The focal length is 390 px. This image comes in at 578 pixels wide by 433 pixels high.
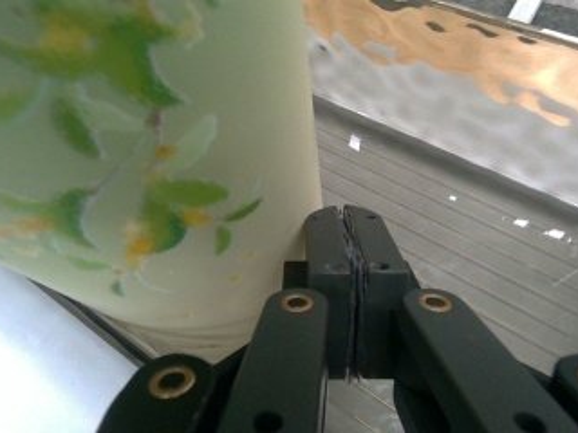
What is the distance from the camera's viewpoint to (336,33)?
0.179 m

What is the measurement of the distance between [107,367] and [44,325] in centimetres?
3.8

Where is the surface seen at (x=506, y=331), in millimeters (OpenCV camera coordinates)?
(88, 46, 154)

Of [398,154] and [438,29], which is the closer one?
[438,29]

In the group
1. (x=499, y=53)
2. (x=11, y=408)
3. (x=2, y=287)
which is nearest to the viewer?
(x=499, y=53)

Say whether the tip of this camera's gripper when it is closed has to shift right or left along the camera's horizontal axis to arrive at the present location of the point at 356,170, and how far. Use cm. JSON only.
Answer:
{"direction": "right", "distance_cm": 2.1}

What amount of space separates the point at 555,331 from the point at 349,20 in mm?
155

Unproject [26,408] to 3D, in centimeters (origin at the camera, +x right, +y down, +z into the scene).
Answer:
(-10.7, 7.8, 16.4)

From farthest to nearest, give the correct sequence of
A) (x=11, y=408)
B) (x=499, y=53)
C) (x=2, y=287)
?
(x=2, y=287) → (x=11, y=408) → (x=499, y=53)

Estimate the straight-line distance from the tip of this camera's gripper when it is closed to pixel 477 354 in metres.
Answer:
0.059

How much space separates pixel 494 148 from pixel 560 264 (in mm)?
58

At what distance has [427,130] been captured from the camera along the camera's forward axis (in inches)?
7.64

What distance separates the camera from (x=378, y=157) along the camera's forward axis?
0.654 feet

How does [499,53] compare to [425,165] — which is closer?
[499,53]

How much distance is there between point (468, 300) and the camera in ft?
0.528

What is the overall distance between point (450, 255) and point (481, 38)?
88 millimetres

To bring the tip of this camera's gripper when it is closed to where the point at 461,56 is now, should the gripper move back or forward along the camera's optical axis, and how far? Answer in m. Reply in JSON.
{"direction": "forward", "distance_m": 0.039}

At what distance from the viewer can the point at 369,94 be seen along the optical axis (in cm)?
19.9

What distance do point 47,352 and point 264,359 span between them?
0.159m

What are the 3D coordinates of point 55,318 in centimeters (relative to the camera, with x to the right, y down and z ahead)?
(-10.5, 4.6, 18.1)

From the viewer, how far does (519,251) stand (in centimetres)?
16.8

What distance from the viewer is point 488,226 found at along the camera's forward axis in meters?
0.175

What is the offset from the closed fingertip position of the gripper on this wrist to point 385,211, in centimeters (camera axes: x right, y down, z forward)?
(3.2, -0.9, 7.2)

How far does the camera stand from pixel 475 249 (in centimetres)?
17.1

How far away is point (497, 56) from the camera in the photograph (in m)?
0.143
